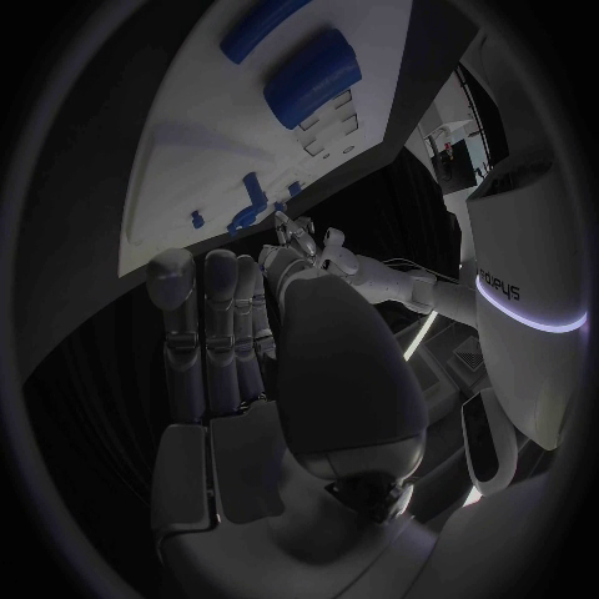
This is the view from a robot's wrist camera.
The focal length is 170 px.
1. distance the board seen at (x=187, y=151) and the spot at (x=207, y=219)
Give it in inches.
They're about 4.9 inches apart.
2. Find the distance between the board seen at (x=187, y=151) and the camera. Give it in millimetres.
Looks like 84 millimetres.
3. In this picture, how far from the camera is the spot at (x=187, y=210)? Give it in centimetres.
Around 14.7 centimetres.
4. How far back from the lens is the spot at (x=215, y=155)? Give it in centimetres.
The depth is 10.5 centimetres.
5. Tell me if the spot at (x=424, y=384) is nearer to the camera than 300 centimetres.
yep
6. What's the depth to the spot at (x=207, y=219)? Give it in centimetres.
It's 19.9 centimetres away.
